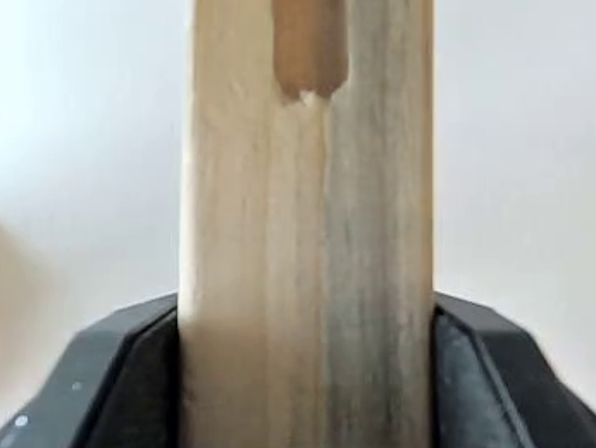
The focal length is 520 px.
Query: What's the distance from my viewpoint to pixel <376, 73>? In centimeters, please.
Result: 8.8 cm
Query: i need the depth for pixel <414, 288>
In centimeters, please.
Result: 8.0 cm
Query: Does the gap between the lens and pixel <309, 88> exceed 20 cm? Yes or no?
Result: no
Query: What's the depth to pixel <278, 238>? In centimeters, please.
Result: 8.4 cm
